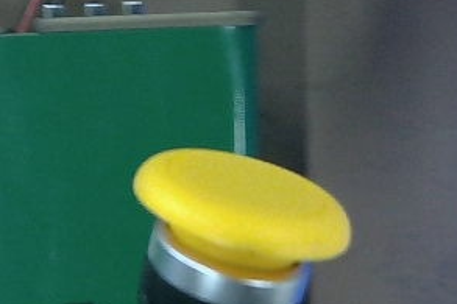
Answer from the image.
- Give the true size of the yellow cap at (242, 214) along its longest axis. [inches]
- 1.7 in.
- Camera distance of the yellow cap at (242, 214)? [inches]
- 5.1 in.
